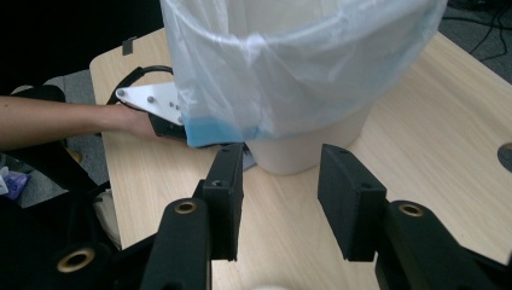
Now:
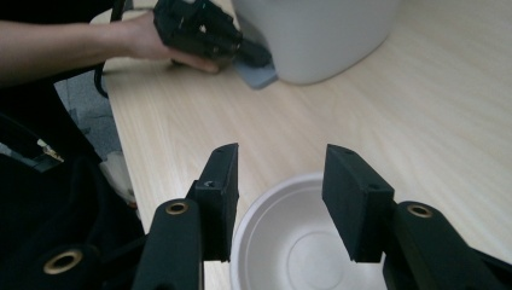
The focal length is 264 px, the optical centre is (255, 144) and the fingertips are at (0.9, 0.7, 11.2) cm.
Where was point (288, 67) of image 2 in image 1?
[265, 156]
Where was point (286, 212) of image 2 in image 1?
out of view
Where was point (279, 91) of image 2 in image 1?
[257, 176]
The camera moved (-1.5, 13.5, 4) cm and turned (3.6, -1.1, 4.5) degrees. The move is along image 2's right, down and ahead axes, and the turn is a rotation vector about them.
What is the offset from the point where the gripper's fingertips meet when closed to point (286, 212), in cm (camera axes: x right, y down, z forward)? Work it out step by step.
Same point in image 1: out of view, so can't triangulate
Estimated depth: about 22.6 cm
Right of the camera = (x - centre x) * depth / focal length = (286 - 255) * 22.6 / 264 = 2.7 cm
Down from the camera = (y - centre y) * depth / focal length = (212 - 144) * 22.6 / 264 = 5.8 cm
Offset = (right, down, depth) - fingertips = (2.7, 5.8, 22.6) - (0.9, 0.7, 11.2) = (1.8, 5.1, 11.4) cm
Would the fingertips close on that exact spot? no
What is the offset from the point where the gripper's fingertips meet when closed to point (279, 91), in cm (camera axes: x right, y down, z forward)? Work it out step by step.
Same point in image 1: (257, 176)
Lens distortion: small
With the camera's turn undone = (257, 176) rotated by (-3.6, 1.1, -4.5) degrees = (265, 193)
Parallax in y = 193 - 91 = 102 px
Pixels from centre = 193 - 144 = 49 px
Depth = (focal length * move down - pixels from centre * move ahead) / parallax = (264 * 13.5 - 49 * 4) / 102 = (3564 - 196) / 102 = 3368 / 102 = 33.0 cm
Right of the camera = (x - centre x) * depth / focal length = (279 - 255) * 33.0 / 264 = 3.0 cm
Down from the camera = (y - centre y) * depth / focal length = (91 - 144) * 33.0 / 264 = -6.6 cm
Offset = (right, down, depth) - fingertips = (3.0, -6.6, 33.0) - (0.9, 0.7, 11.2) = (2.1, -7.3, 21.8) cm
Would the fingertips close on that exact spot? no
